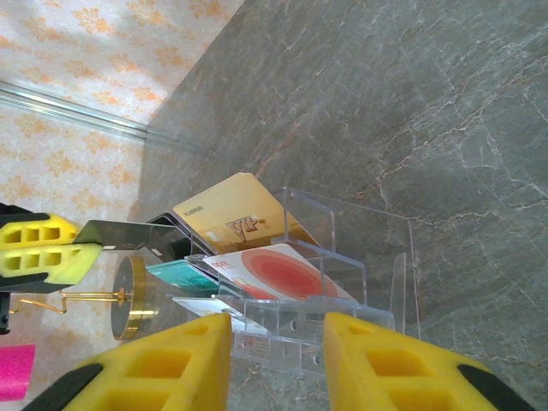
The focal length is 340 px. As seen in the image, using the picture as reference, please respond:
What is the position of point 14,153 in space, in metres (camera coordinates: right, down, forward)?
(-0.534, -0.099, 0.672)

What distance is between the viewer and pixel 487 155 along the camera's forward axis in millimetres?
174

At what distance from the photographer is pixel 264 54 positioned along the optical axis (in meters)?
0.386

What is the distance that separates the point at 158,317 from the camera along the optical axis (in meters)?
0.513

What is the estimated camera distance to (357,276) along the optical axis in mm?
226

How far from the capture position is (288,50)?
1.137ft

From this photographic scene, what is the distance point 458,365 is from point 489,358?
124mm

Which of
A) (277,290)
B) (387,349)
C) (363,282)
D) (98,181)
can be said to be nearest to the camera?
(387,349)

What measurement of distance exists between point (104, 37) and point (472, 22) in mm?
558

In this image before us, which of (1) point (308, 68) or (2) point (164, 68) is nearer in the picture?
(1) point (308, 68)

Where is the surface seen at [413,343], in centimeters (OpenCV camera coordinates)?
(2.9, 3.0, 7.1)

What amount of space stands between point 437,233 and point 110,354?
0.174 m

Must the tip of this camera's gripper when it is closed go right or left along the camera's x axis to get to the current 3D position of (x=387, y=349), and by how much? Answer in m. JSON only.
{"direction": "right", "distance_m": 0.023}

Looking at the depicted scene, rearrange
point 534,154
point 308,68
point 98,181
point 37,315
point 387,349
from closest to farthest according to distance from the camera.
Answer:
point 387,349, point 534,154, point 308,68, point 37,315, point 98,181

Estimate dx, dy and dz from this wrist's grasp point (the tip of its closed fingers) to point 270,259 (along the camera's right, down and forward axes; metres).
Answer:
(-0.004, -0.007, 0.074)

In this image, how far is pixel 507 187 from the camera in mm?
164

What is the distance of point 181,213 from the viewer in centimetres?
20.9

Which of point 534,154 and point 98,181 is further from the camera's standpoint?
point 98,181

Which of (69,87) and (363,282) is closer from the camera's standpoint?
(363,282)

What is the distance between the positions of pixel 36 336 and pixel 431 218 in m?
0.748

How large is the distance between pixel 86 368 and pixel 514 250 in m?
0.176

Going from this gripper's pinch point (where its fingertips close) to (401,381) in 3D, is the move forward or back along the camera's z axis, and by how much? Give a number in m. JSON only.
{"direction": "back", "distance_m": 0.035}

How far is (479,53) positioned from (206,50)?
0.457 meters

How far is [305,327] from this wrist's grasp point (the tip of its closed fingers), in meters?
0.155

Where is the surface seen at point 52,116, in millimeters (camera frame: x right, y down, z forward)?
(-492, -188, 725)

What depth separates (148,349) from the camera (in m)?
0.070

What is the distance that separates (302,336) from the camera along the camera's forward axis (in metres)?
0.242
